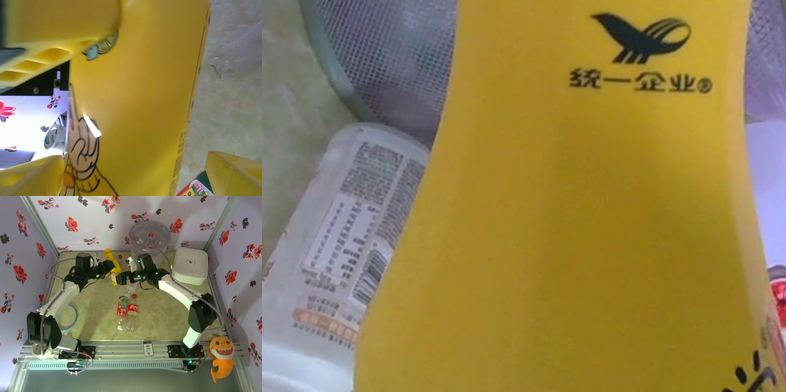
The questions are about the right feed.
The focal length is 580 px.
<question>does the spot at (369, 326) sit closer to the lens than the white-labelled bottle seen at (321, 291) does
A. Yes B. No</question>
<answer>A</answer>
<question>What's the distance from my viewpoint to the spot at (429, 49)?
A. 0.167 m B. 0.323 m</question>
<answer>B</answer>
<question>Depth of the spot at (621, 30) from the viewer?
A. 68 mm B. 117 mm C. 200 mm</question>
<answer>A</answer>
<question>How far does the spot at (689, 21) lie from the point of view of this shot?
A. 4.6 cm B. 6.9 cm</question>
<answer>B</answer>
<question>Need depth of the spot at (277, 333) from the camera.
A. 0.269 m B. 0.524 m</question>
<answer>A</answer>
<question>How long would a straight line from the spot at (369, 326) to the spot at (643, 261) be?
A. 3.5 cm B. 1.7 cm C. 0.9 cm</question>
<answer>A</answer>
